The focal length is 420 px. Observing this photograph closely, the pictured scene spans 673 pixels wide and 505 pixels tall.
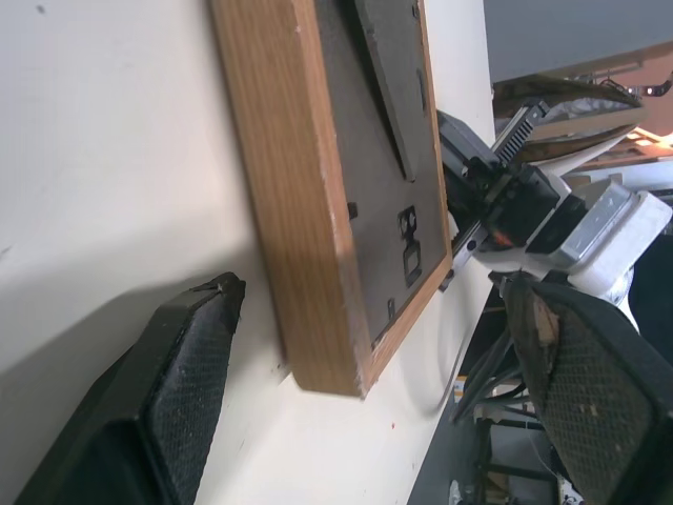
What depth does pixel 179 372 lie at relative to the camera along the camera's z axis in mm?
67

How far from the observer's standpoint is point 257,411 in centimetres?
11.1

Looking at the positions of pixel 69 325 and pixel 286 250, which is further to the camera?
pixel 286 250

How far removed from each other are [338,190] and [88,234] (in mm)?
53

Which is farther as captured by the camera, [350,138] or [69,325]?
[350,138]

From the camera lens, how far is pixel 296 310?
0.109m

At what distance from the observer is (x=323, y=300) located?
103 mm

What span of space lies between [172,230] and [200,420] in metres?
0.038

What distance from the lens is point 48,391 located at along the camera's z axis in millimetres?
68

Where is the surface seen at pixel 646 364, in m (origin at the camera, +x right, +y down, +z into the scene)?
(0.046, 0.016, 0.062)

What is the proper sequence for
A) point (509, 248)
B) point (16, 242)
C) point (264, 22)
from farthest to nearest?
point (509, 248)
point (264, 22)
point (16, 242)

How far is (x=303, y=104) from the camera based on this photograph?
91mm

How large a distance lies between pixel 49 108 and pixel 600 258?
0.180m

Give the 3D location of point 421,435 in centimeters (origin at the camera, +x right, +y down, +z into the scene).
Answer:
(4.7, 10.0, 23.5)

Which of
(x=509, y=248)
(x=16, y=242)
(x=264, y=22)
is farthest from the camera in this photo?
(x=509, y=248)

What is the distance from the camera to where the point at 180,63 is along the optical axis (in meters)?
0.089

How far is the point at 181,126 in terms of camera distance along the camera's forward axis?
8.9 cm

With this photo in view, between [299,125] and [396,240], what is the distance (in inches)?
2.32

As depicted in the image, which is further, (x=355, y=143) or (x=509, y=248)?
(x=509, y=248)

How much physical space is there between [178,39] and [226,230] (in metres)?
0.043

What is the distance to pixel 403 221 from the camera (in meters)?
0.145

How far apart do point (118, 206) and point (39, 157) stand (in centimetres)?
1.5

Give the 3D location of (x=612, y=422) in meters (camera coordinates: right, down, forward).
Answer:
(0.042, 0.025, 0.064)
